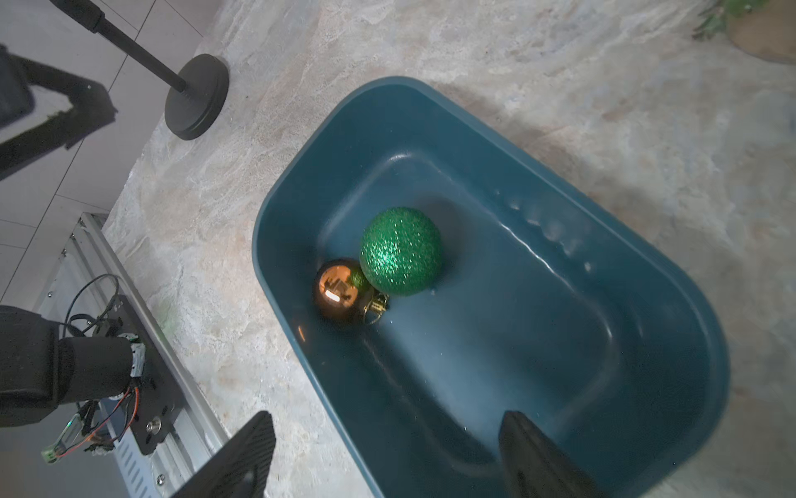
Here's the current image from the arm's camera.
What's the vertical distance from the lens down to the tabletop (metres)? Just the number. 0.213
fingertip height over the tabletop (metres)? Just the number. 0.118
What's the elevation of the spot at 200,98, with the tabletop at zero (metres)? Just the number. 0.015
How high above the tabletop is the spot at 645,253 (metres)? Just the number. 0.066
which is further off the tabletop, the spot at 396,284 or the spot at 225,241 spot at 396,284
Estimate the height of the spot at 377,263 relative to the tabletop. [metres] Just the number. 0.054
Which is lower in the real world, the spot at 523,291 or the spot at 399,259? spot at 523,291
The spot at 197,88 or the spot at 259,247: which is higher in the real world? spot at 259,247
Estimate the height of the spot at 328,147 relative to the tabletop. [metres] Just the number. 0.052
